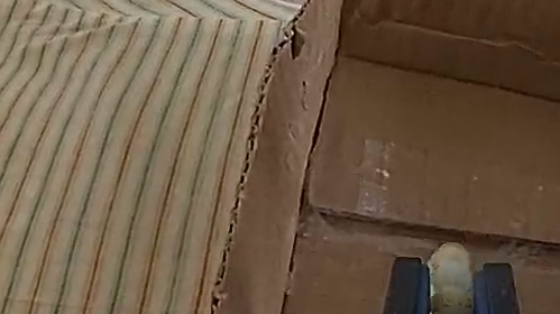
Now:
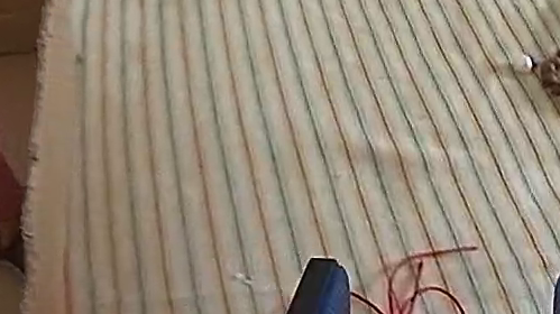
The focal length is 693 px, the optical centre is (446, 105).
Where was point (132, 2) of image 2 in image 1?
out of view
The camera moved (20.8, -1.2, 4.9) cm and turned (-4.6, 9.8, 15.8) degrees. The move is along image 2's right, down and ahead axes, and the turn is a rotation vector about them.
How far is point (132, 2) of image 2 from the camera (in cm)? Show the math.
In image 1: out of view, so can't triangulate
Depth by eye ≈ 30.3 cm
